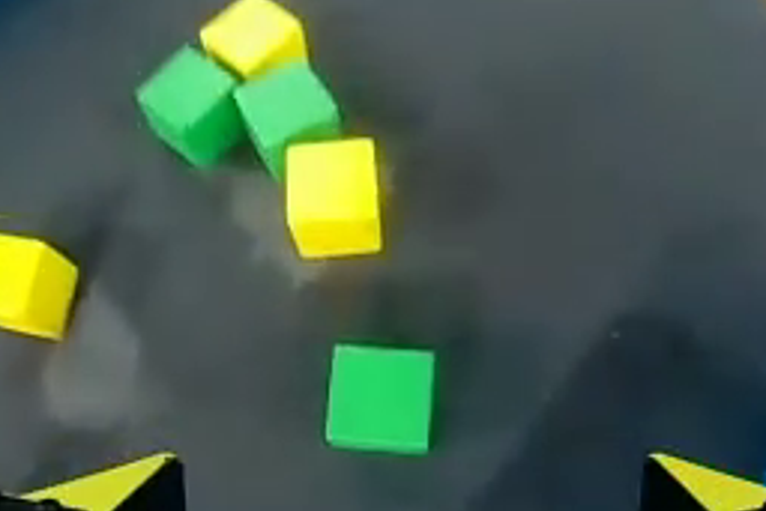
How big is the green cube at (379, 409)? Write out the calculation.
Actual size ≈ 3.0 cm
Opposite edges: (376, 449), (385, 347)
Size in the image = √((385 − 376)² + (449 − 347)²) = 102 px
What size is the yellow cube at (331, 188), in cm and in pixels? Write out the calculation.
Actual size ≈ 4.1 cm
Opposite edges: (327, 140), (338, 256)
Size in the image = √((338 − 327)² + (256 − 140)²) = 117 px
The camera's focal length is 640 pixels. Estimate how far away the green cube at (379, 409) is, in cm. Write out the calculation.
Distance = focal length × actual size / size in the image = 640 × 3.0 / 102 = 18.8 cm
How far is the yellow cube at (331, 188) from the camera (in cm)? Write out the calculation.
Distance = focal length × actual size / size in the image = 640 × 4.1 / 117 = 22.4 cm
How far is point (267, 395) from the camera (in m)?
0.207
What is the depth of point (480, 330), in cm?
21.9
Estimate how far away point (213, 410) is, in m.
0.204
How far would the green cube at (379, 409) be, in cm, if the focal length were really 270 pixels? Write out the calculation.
Distance = focal length × actual size / size in the image = 270 × 3.0 / 102 = 7.9 cm
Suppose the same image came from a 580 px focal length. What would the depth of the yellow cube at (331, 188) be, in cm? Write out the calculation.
Distance = focal length × actual size / size in the image = 580 × 4.1 / 117 = 20.3 cm
